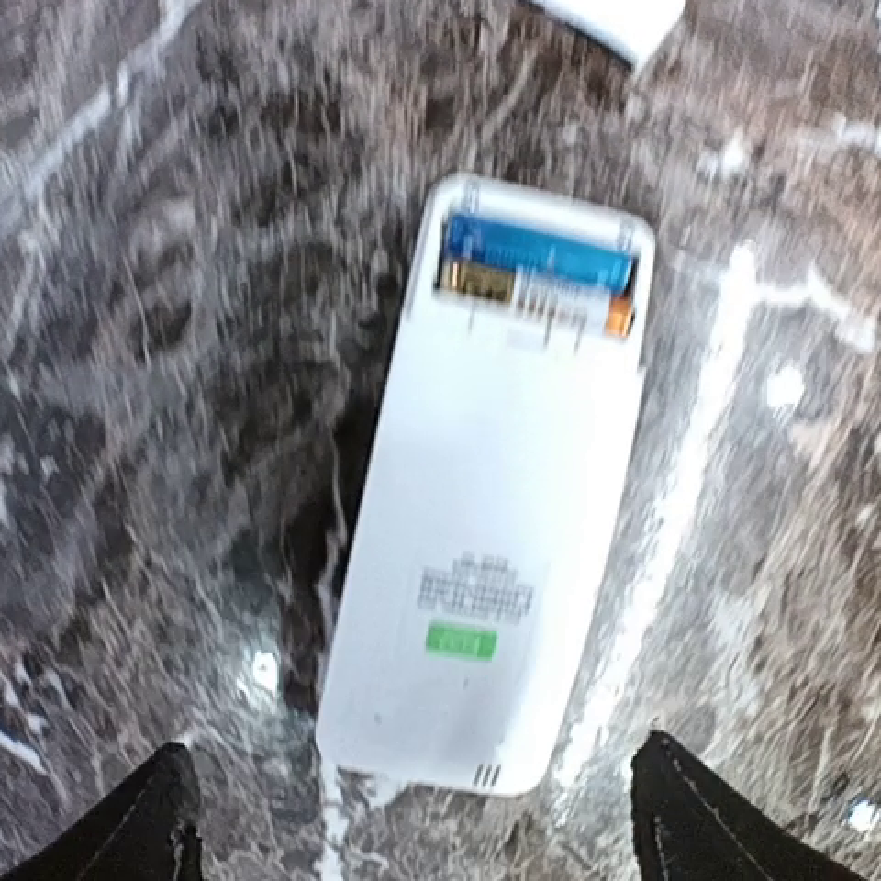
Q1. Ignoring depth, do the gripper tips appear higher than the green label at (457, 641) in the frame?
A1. No

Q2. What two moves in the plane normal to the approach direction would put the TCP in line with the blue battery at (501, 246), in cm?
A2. Right by 1.9 cm / up by 7.2 cm

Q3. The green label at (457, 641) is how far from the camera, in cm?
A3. 12.9 cm

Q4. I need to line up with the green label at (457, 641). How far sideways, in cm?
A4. Right by 0.9 cm

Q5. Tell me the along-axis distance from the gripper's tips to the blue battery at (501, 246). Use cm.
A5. 7.5 cm

